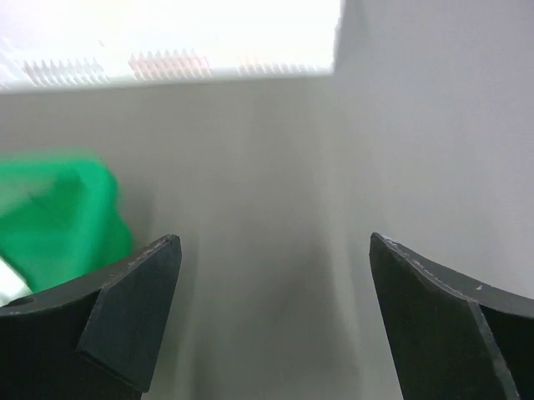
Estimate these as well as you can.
**How far laterally do the gripper fingers have to travel to be aligned with the green plastic crate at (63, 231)? (in cm) A rough figure will do.**
Left 13 centimetres

**How far away does the green plastic crate sit from the point where this was shot? (in cm) A rough figure will do.**
Roughly 20 centimetres

